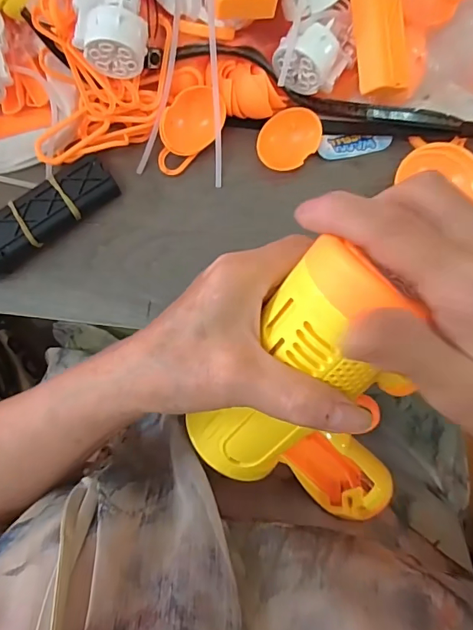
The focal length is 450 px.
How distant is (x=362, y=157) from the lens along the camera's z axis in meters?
0.316

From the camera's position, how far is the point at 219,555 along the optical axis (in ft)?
0.612

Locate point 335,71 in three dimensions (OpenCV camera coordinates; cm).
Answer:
(5.9, -14.9, 28.4)

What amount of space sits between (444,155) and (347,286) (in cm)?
17.9

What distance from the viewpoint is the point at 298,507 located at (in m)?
0.259

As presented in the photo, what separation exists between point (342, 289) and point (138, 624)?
0.472 ft

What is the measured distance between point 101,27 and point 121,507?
10.04 inches

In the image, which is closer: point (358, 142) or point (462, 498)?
point (358, 142)

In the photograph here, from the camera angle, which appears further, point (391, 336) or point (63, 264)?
point (63, 264)

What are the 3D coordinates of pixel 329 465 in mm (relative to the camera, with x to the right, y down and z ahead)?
(55, 92, 281)

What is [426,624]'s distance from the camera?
19.0 cm

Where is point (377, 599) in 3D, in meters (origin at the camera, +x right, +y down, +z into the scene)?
(0.057, 0.118, 0.193)

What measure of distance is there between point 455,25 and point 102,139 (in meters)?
0.242

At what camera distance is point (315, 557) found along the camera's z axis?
20.4 centimetres

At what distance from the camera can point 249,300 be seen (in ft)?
0.648

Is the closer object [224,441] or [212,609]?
[212,609]

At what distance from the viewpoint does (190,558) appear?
183 millimetres

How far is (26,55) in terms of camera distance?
28.9 cm

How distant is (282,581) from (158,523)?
59mm

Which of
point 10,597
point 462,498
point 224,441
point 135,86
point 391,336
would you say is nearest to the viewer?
point 391,336

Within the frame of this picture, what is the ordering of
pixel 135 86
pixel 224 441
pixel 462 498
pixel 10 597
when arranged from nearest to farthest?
pixel 10 597, pixel 224 441, pixel 135 86, pixel 462 498

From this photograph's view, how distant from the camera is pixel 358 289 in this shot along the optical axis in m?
0.170

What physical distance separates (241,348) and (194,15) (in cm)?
22.5
